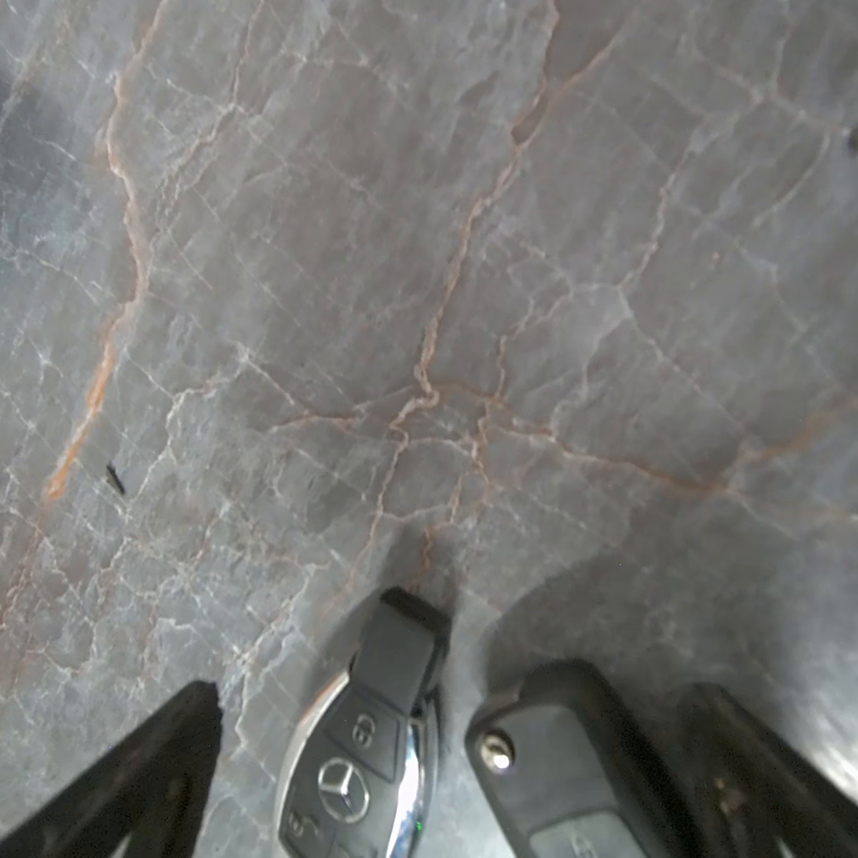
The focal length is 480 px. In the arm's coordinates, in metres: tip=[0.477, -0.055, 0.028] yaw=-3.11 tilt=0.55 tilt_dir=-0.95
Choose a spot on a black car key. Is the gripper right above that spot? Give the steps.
Black car key: at (354, 784)
Spot straight below the gripper: (483, 667)
Gap right in the picture ~ -0.025 m
Gap up in the picture ~ -0.021 m
Picture right, in the arm's axes = (cos(yaw), sin(yaw)) = (cos(-3.11), sin(-3.11)) = (-1.000, -0.032)
Picture up, in the arm's axes = (-sin(yaw), cos(yaw)) = (0.032, -1.000)
Move = gap right * picture right + gap up * picture up = -0.025 * (-1.000, -0.032) + (-0.021) * (0.032, -1.000) = (0.024, 0.022) m
Target = tip + move = (0.477, -0.055) + (0.024, 0.022) = (0.501, -0.033) m
Distance to move = sqrt(0.024**2 + 0.022**2) = 0.033 m
Lined up (within 0.02 m)? 0.033 >= 0.02, so no
